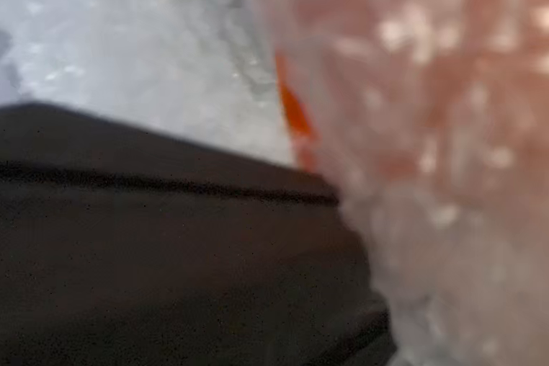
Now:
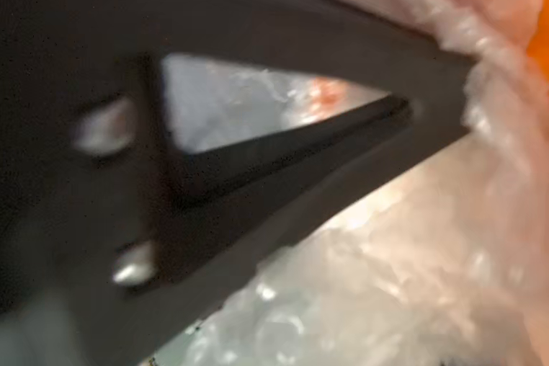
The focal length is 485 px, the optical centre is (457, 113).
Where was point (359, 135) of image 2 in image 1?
moved
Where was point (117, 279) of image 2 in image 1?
out of view
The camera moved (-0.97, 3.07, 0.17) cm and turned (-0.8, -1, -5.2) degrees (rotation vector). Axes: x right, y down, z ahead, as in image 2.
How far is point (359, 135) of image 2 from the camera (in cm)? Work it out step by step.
Match in image 1: it moved, so can't triangulate
Estimated depth ≈ 8.8 cm
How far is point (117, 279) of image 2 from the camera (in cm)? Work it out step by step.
Match in image 1: out of view, so can't triangulate
Estimated depth ≈ 6.5 cm
